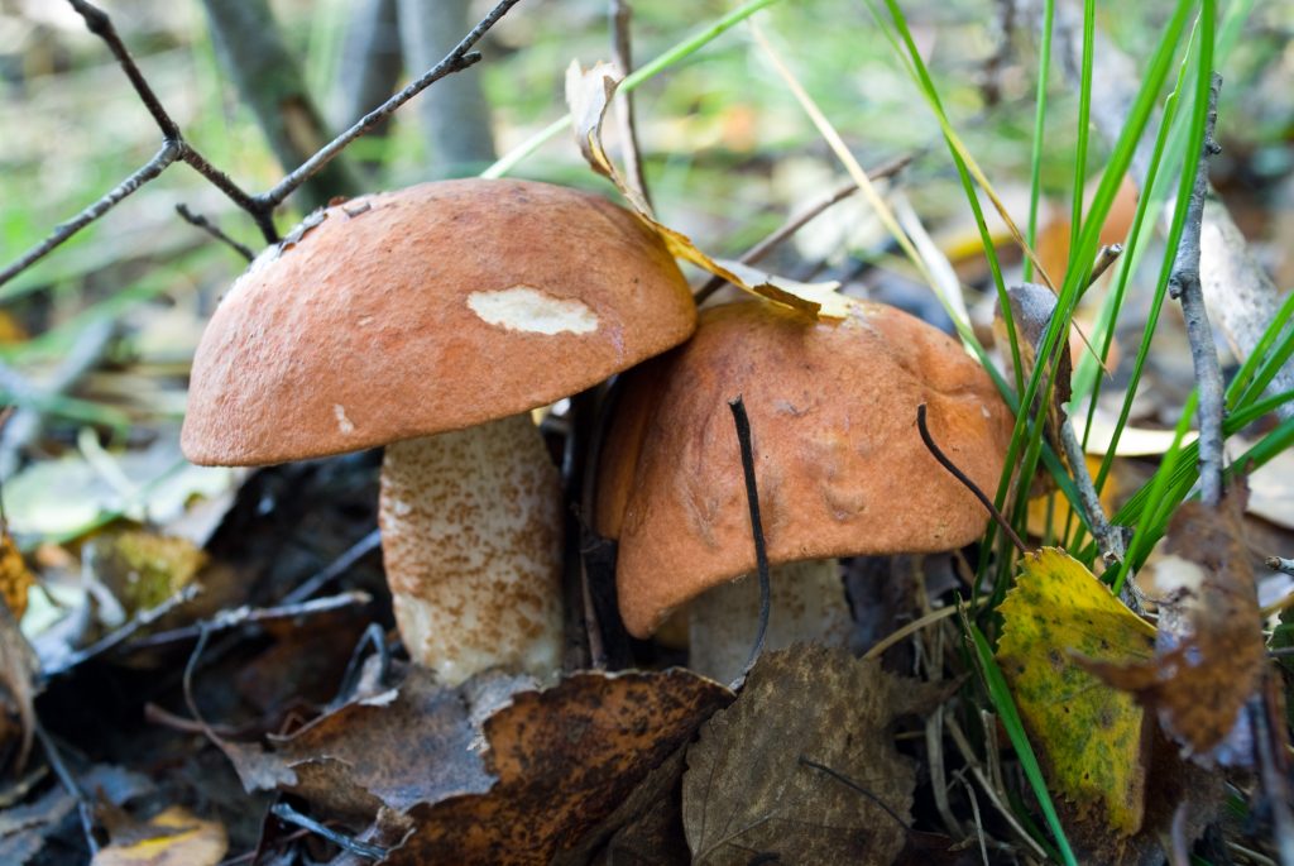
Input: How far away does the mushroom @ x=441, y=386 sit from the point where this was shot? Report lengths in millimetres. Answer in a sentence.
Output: I'd say 237 mm.
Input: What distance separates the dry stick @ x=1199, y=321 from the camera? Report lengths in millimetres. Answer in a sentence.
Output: The dry stick @ x=1199, y=321 sits about 220 mm away.
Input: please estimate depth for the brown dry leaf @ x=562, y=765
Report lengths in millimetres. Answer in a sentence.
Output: That's 231 mm.
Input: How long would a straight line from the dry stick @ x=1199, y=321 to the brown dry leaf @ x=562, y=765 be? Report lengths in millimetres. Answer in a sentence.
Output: The distance is about 138 mm.
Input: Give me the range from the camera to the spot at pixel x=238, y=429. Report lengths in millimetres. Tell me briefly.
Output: Looks like 248 mm.
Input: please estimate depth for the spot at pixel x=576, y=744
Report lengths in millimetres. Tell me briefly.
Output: Close to 231 mm.
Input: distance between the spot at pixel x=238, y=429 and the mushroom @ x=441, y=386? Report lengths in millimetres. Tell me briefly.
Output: 44 mm
